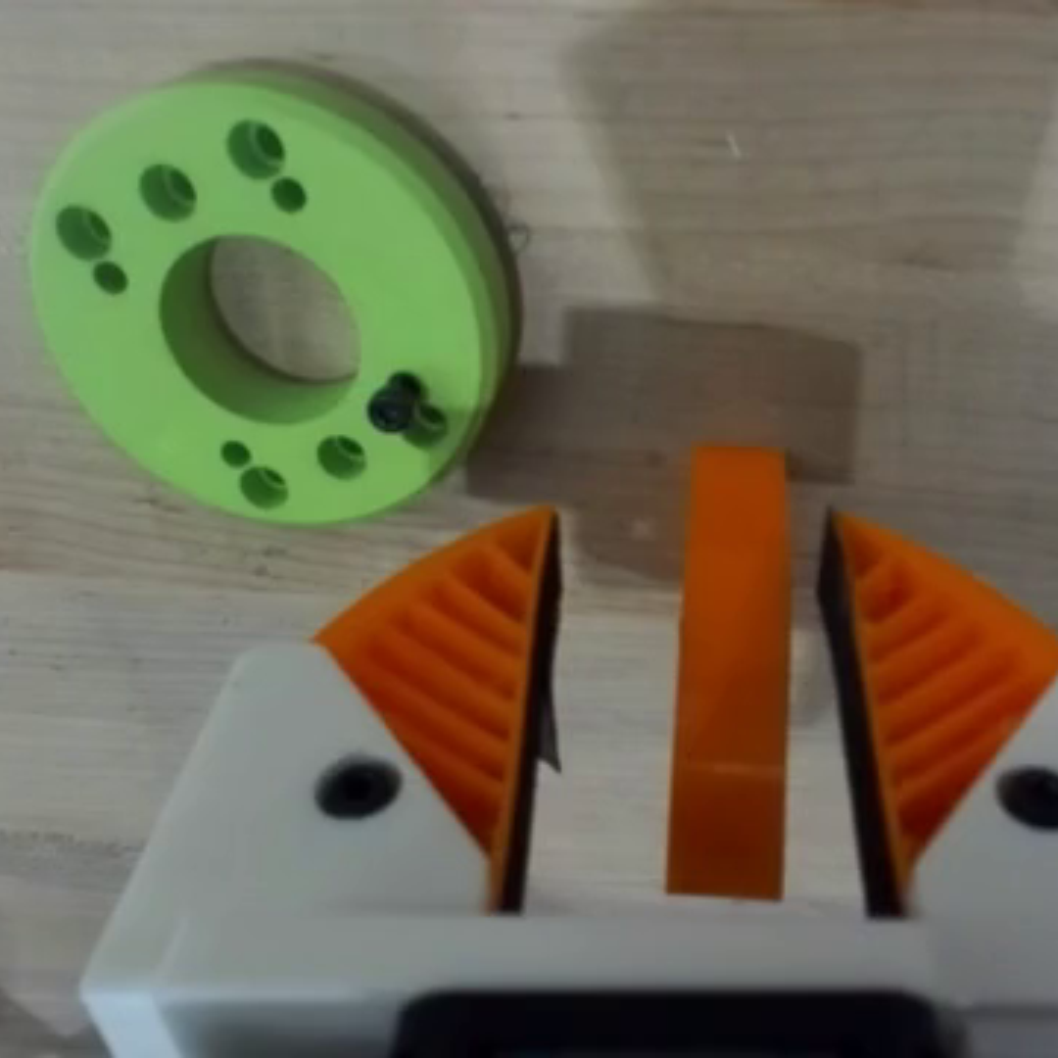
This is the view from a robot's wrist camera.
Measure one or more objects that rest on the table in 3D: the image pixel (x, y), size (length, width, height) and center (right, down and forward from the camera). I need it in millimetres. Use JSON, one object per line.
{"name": "green ring disc", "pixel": [127, 221], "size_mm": [86, 84, 22], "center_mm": [-46, -45, 219]}

